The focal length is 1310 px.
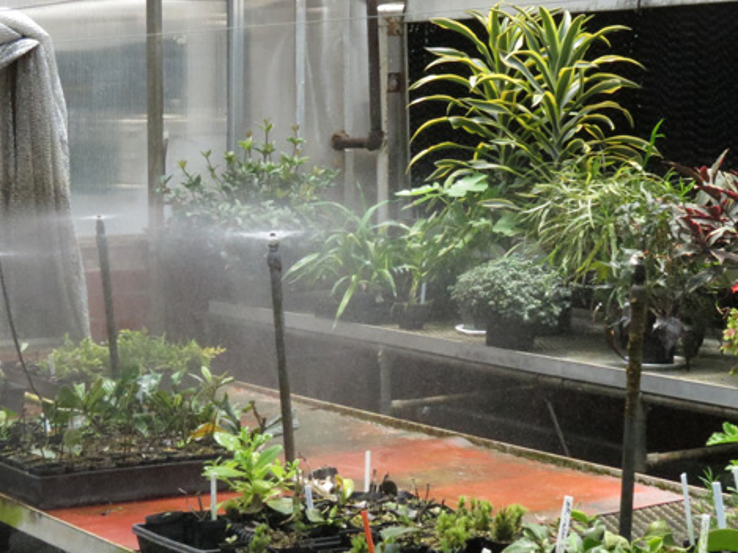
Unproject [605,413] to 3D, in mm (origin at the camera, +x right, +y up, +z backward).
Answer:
(293, -170, -1627)

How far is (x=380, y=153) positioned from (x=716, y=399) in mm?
589

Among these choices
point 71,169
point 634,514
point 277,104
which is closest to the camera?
point 634,514

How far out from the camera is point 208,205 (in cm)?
217

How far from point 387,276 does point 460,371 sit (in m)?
0.18

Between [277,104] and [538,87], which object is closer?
[538,87]

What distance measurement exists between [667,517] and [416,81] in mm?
654

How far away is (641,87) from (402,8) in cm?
39

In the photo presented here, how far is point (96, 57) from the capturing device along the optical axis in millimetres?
2356

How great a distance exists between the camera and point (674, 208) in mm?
1466

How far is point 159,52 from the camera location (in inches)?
89.1

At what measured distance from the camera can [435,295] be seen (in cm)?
180

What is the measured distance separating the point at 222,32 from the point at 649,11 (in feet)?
2.80

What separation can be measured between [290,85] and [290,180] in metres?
0.14

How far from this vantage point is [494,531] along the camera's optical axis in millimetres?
1705

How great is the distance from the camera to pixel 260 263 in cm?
209

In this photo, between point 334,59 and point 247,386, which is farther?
point 247,386

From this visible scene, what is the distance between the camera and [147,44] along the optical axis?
228 centimetres

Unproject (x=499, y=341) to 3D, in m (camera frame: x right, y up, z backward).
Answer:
(0.17, -0.08, -1.70)

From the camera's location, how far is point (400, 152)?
180 centimetres

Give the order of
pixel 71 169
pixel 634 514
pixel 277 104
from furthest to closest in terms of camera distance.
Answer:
pixel 71 169
pixel 277 104
pixel 634 514

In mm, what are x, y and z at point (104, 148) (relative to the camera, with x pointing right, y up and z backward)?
(-478, 230, -2371)
